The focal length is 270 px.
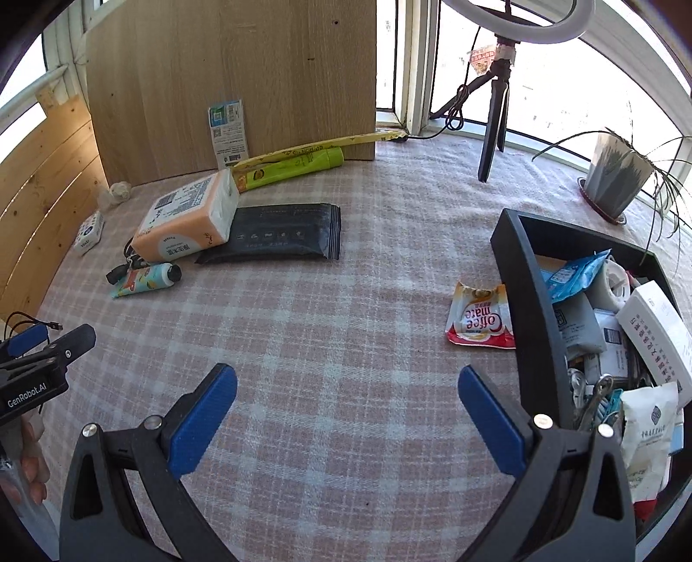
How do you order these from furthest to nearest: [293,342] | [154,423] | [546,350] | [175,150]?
[175,150] > [293,342] > [546,350] > [154,423]

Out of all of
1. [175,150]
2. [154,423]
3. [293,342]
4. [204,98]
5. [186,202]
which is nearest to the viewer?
[154,423]

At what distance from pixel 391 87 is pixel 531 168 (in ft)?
0.948

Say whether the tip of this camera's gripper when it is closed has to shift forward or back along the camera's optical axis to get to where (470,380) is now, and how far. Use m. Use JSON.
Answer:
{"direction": "back", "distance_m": 0.038}

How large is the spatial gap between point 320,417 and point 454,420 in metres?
0.095

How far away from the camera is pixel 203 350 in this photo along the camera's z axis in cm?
19.5

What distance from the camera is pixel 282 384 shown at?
181 millimetres

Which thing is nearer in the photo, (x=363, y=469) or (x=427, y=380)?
(x=363, y=469)

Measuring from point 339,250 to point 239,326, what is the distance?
0.112 metres

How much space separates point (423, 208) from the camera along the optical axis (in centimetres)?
28.2

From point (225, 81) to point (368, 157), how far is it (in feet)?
0.780

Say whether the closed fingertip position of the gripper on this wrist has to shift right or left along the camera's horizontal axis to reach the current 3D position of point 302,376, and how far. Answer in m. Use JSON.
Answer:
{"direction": "left", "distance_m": 0.033}

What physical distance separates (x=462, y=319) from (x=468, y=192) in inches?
7.36

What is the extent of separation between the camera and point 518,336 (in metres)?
0.184

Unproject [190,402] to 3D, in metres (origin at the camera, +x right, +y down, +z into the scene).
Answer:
(-0.052, 0.038, 0.072)

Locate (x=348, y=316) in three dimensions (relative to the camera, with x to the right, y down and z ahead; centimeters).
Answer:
(0.2, 2.2, 21.0)

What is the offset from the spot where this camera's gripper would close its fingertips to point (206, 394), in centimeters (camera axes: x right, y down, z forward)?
(-5.0, 0.1, -5.1)

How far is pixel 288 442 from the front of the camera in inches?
6.20

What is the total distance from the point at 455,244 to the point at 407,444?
0.629 ft

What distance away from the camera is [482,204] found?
11.28 inches

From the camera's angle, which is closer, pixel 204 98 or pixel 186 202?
pixel 186 202

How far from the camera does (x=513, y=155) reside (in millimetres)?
375

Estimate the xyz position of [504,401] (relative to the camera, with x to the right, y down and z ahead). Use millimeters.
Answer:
(53, 38, 72)

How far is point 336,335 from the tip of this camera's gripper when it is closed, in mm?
73

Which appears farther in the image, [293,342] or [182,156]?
[182,156]

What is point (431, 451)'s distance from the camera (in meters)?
0.150

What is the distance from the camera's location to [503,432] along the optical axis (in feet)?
0.211
